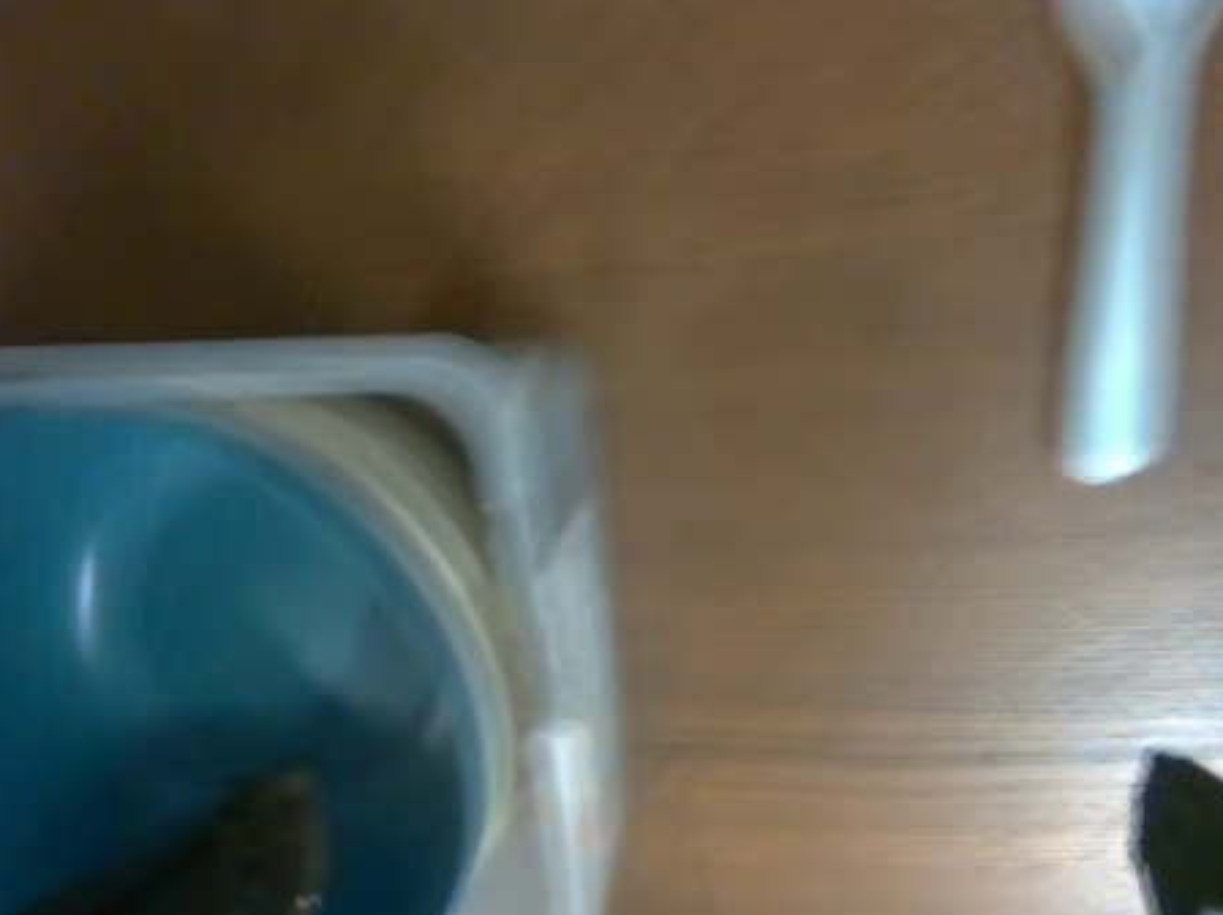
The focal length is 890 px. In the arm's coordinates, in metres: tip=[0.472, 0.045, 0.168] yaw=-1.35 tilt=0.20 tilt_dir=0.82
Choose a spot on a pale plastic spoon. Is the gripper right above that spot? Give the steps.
Pale plastic spoon: pixel (1139, 36)
Going straight down, the gripper lands at: (775, 448)
Gap right in the picture ~ 0.086 m
Gap up in the picture ~ 0.109 m
Picture right, in the arm's axes = (cos(yaw), sin(yaw)) = (cos(-1.35), sin(-1.35)) = (0.219, -0.976)
Picture up, in the arm's axes = (-sin(yaw), cos(yaw)) = (0.976, 0.219)
Move = gap right * picture right + gap up * picture up = 0.086 * (0.219, -0.976) + 0.109 * (0.976, 0.219) = (0.125, -0.060) m
Target = tip + move = (0.472, 0.045) + (0.125, -0.060) = (0.597, -0.015) m
Distance to move = sqrt(0.125**2 + (-0.060)**2) = 0.139 m
Lined up (within 0.02 m)? 0.139 >= 0.02, so no
